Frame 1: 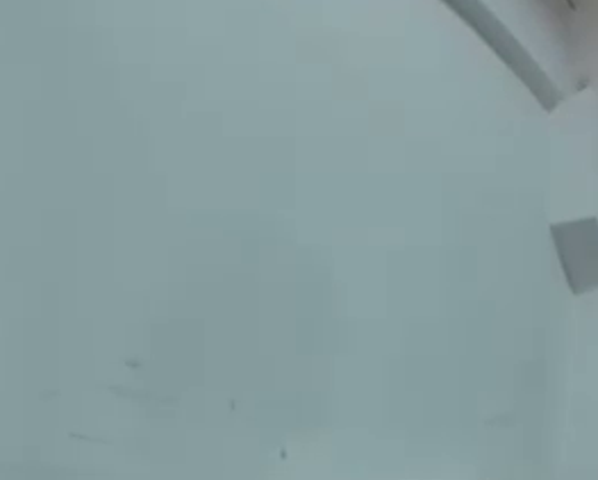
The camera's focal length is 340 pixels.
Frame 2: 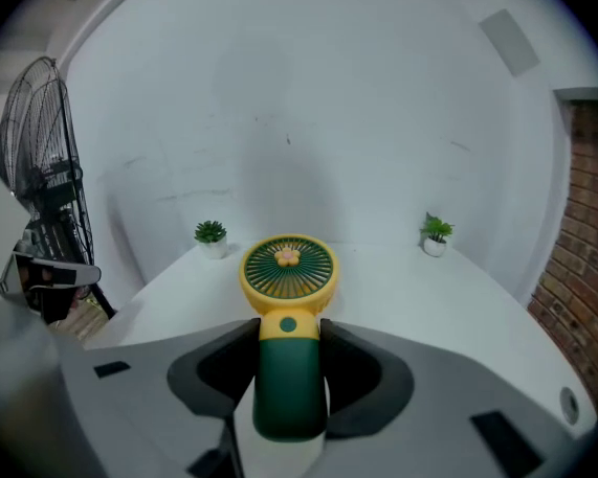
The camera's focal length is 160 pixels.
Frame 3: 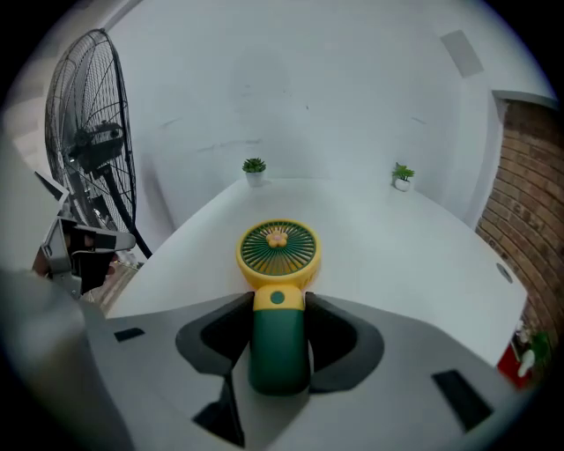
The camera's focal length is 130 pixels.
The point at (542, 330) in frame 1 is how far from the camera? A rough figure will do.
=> Roughly 68 centimetres
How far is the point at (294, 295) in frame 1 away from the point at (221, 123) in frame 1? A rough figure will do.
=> Roughly 24 centimetres
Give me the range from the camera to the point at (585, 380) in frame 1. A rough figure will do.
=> Roughly 64 centimetres
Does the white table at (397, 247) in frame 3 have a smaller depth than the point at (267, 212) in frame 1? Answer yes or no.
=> Yes
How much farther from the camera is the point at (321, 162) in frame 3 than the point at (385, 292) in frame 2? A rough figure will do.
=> 19 centimetres
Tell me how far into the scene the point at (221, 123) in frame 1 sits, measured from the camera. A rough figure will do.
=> Roughly 47 centimetres
